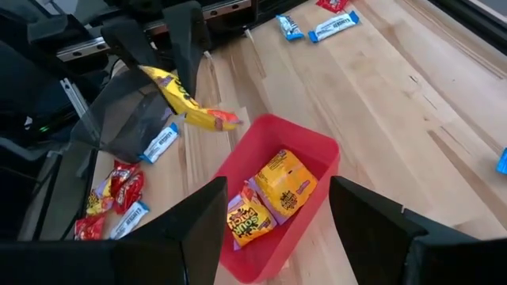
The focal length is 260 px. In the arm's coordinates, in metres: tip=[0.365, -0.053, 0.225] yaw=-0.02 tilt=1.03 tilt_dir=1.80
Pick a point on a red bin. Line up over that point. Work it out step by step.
Red bin: pixel (254, 264)
Spot straight below the gripper: (346, 270)
Gap right in the picture ≈ -0.107 m
Gap up in the picture ≈ 0.012 m
Picture right, in the arm's axes = (cos(yaw), sin(yaw)) = (cos(-0.02), sin(-0.02)) = (1.000, -0.020)
Picture up, in the arm's axes = (-sin(yaw), cos(yaw)) = (0.020, 1.000)
Move = gap right × picture right + gap up × picture up = -0.107 × (1.000, -0.020) + 0.012 × (0.020, 1.000) = (-0.107, 0.014) m
Target = tip + move = (0.365, -0.053) + (-0.107, 0.014) = (0.258, -0.039) m
Distance to move = √((-0.107)² + 0.014²) = 0.108 m
Already lined up (within 0.02 m)? 0.108 ≥ 0.02, so no
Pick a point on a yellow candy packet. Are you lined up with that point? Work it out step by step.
Yellow candy packet: pixel (203, 118)
Spot straight below the gripper: (346, 270)
Gap right in the picture ≈ -0.066 m
Gap up in the picture ≈ 0.078 m
Picture right, in the arm's axes = (cos(yaw), sin(yaw)) = (cos(-0.02), sin(-0.02)) = (1.000, -0.020)
Picture up, in the arm's axes = (-sin(yaw), cos(yaw)) = (0.020, 1.000)
Move = gap right × picture right + gap up × picture up = -0.066 × (1.000, -0.020) + 0.078 × (0.020, 1.000) = (-0.064, 0.079) m
Target = tip + move = (0.365, -0.053) + (-0.064, 0.079) = (0.301, 0.026) m
Distance to move = √((-0.064)² + 0.079²) = 0.102 m
Lined up (within 0.02 m)? 0.102 ≥ 0.02, so no
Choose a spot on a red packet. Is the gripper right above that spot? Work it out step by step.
Red packet: pixel (129, 191)
Spot straight below the gripper: (346, 270)
Gap right in the picture ≈ -0.336 m
Gap up in the picture ≈ 0.139 m
Picture right, in the arm's axes = (cos(yaw), sin(yaw)) = (cos(-0.02), sin(-0.02)) = (1.000, -0.020)
Picture up, in the arm's axes = (-sin(yaw), cos(yaw)) = (0.020, 1.000)
Move = gap right × picture right + gap up × picture up = -0.336 × (1.000, -0.020) + 0.139 × (0.020, 1.000) = (-0.333, 0.146) m
Target = tip + move = (0.365, -0.053) + (-0.333, 0.146) = (0.032, 0.093) m
Distance to move = √((-0.333)² + 0.146²) = 0.364 m
Lined up (within 0.02 m)? 0.364 ≥ 0.02, so no
